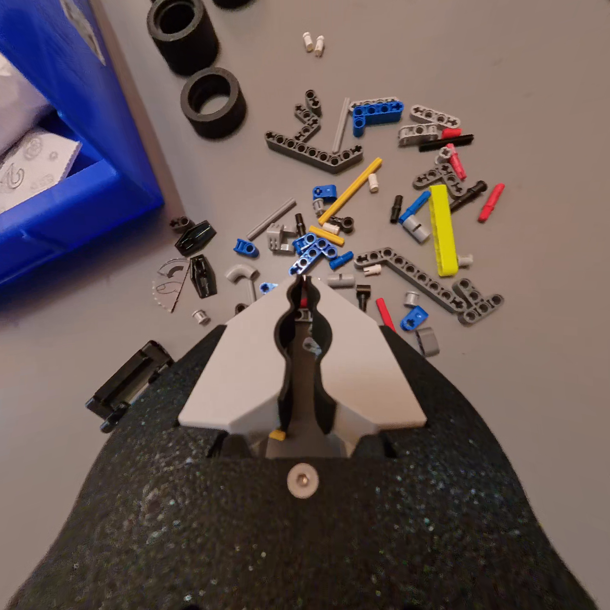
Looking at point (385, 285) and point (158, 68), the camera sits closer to point (385, 285).
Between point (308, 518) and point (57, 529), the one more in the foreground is point (308, 518).
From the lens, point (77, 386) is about 171 millimetres away.
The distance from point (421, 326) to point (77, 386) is 225 millimetres.
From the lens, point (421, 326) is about 149 millimetres away.
